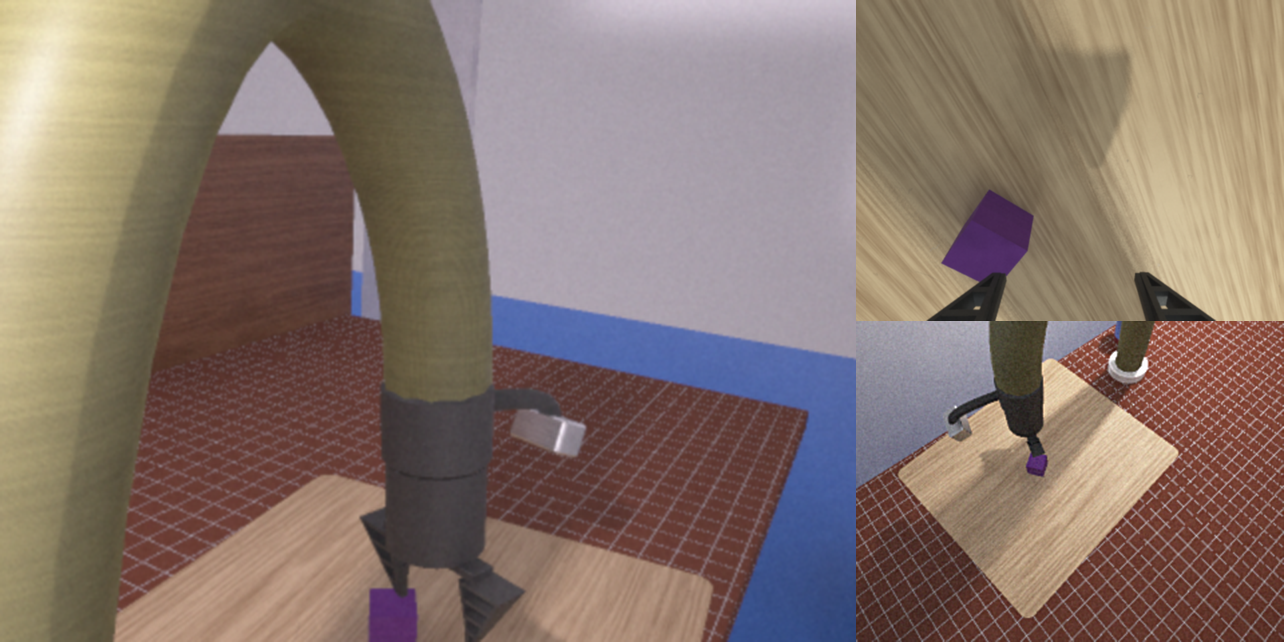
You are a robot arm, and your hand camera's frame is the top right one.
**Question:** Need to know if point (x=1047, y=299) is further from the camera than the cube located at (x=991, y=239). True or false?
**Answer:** True.

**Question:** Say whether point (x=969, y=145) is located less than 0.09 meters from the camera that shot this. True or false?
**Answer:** False.

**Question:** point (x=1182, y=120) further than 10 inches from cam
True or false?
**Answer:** False.

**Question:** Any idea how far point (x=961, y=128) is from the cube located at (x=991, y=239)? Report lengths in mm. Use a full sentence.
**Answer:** Measured point to point, point (x=961, y=128) and the cube located at (x=991, y=239) are 62 millimeters apart.

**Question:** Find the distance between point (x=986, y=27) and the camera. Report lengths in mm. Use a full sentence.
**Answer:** Along the camera's viewing axis, point (x=986, y=27) is 122 millimeters out.

